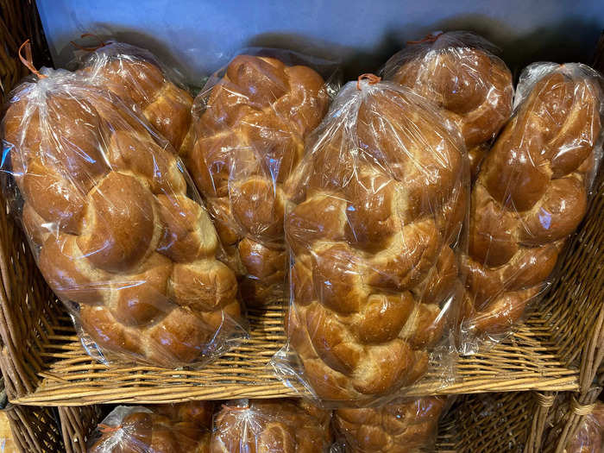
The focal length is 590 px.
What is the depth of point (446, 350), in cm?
66.7
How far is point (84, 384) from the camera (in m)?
0.648
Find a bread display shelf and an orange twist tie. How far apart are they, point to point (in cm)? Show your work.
Bread display shelf: at (255, 376), depth ~ 67.0 cm
Orange twist tie: at (426, 38), depth ~ 68.2 cm
Gap across the image ~ 43.4 cm
Depth gap = 68.2 - 67.0 = 1.2 cm
Total distance = sqrt(gap across the image**2 + depth gap**2) = sqrt(43.4**2 + 1.2**2) = 43.4 cm
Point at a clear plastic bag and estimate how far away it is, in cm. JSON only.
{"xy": [375, 247], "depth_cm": 56.3}
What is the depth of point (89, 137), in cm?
57.1
